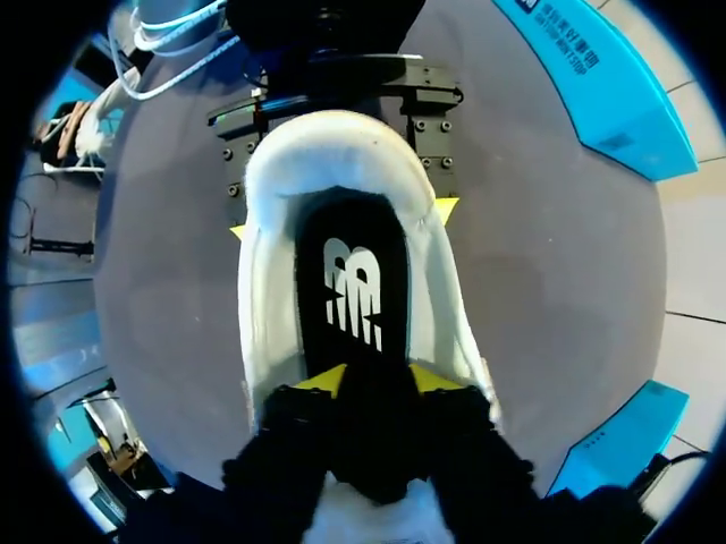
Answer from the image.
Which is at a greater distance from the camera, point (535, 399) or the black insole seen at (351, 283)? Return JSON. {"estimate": "point (535, 399)"}
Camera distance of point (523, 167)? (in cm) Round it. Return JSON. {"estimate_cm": 17}
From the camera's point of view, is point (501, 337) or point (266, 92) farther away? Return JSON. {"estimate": "point (501, 337)"}
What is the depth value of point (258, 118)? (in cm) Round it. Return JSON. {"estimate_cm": 9}
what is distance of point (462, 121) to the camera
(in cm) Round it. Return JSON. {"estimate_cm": 16}
